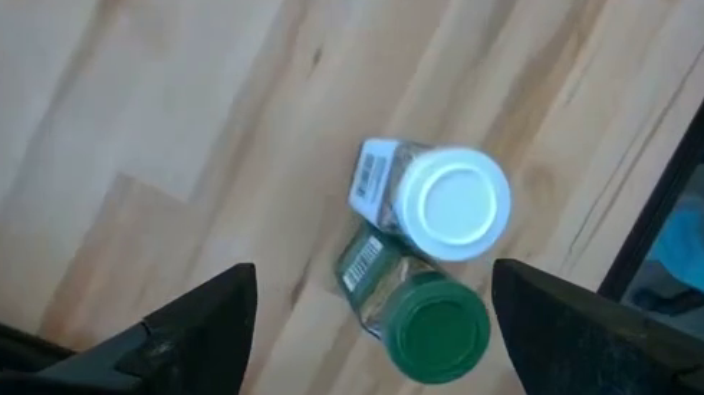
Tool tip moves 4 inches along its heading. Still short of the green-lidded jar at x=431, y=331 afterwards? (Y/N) N
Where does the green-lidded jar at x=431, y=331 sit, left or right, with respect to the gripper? right
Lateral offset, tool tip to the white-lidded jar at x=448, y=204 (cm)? 3.7 to the right
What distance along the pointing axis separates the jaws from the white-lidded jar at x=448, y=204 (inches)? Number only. 3.0
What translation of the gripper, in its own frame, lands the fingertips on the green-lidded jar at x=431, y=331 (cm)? 3.2 to the right, 6.1 down, 6.3 forward
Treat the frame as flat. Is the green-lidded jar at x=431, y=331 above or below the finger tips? below
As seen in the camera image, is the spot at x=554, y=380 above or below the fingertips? below
